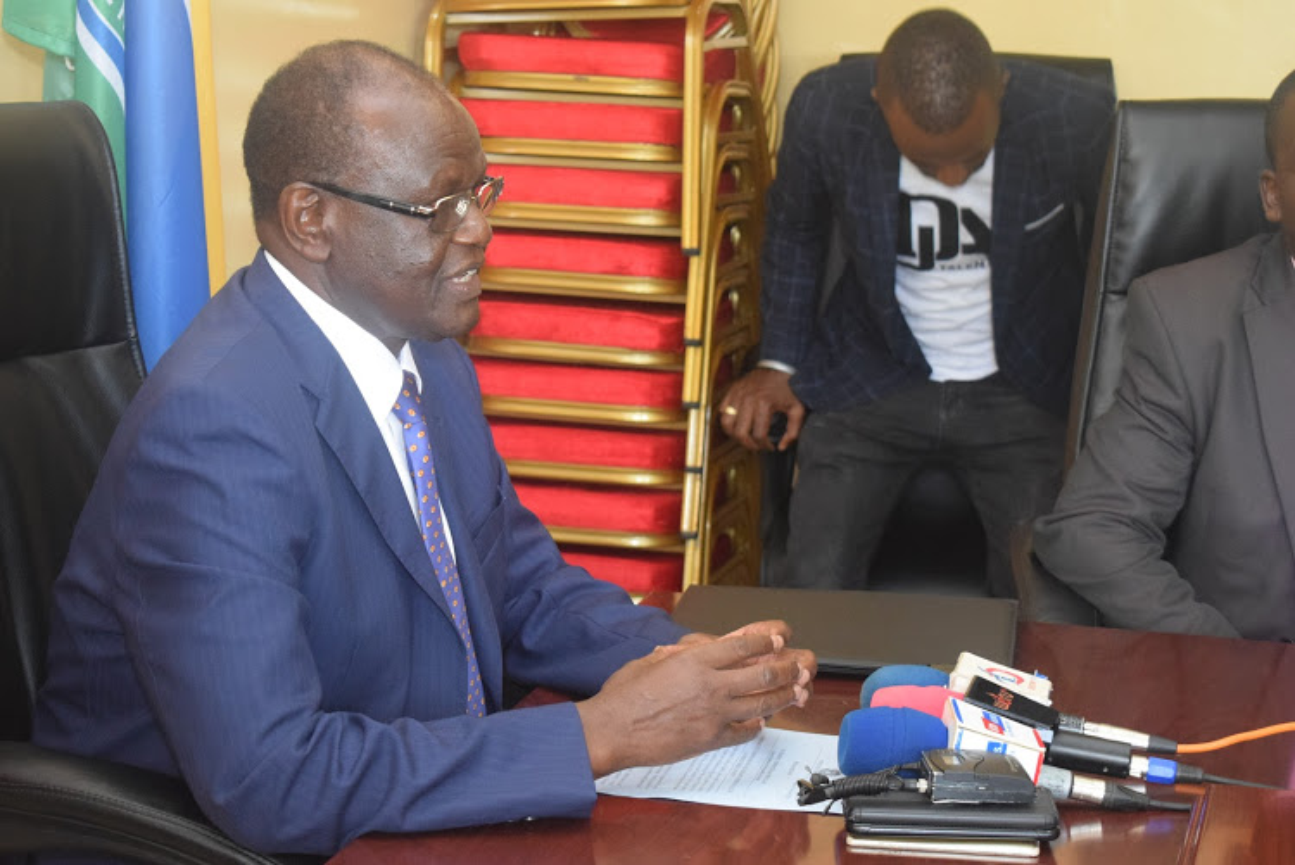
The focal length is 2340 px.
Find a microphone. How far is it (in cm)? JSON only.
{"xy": [928, 732], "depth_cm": 167.3}
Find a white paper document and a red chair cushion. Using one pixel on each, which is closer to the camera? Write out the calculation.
White paper document: at (736, 774), depth ≈ 172.3 cm
Red chair cushion: at (586, 57), depth ≈ 334.5 cm
Compare the depths: 172.3 < 334.5
Answer: white paper document
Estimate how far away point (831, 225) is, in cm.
343.7
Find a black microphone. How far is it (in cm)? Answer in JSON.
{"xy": [1057, 719], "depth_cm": 172.2}
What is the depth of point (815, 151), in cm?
335.5
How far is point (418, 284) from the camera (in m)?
1.912
